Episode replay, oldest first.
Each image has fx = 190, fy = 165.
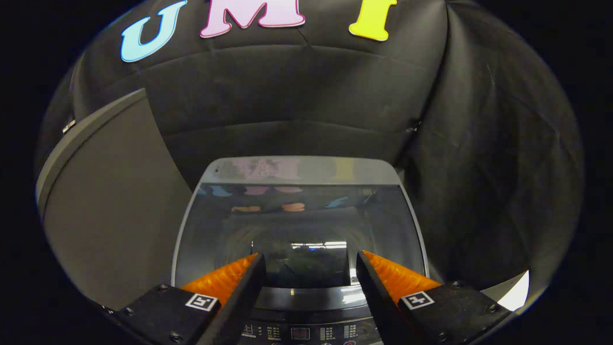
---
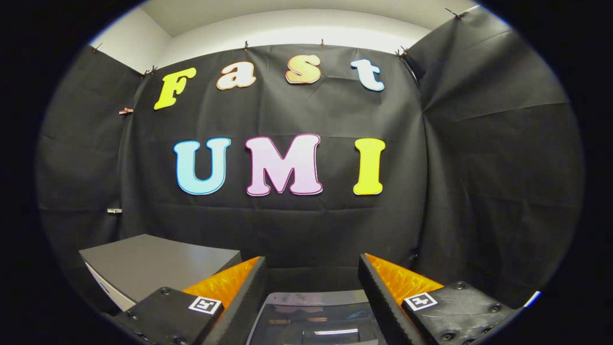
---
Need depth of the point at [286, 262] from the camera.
~32.8 in.

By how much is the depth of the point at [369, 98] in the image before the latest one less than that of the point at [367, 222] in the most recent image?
8.0 in.

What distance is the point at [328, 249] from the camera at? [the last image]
~33.3 in.

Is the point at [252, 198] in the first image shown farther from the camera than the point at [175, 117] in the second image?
No.

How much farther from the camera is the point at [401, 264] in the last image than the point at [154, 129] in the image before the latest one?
24.9 in.

